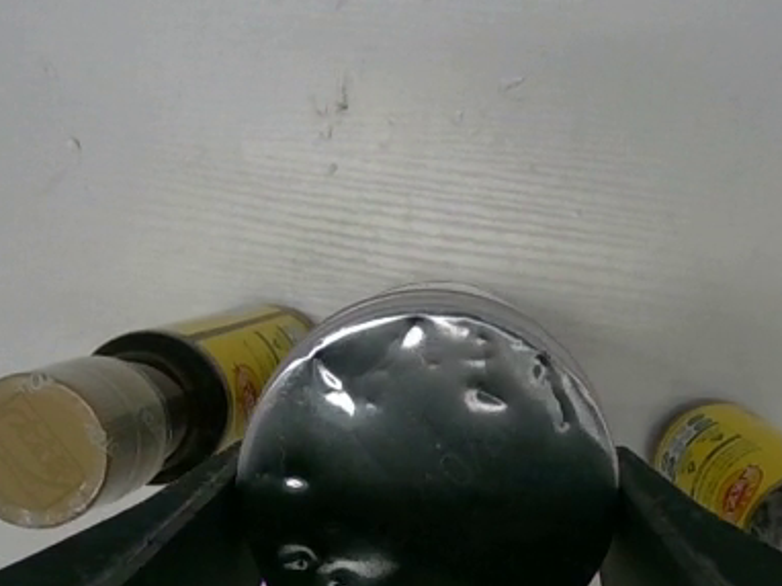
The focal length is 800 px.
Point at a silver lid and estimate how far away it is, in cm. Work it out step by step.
Location: (428, 470)
Edges: (255, 545), (600, 416)
Span in pixels = sqrt((600 - 255)**2 + (545 - 416)**2) = 368 px
Physical span ~ 5.5 cm
Depth = focal length * physical span / span in pixels = 800 * 5.5 / 368 = 12.0 cm
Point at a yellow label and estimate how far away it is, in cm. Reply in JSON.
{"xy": [721, 453], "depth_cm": 21.9}
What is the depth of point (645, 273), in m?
0.277
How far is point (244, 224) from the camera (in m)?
0.280
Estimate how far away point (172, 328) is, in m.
0.189
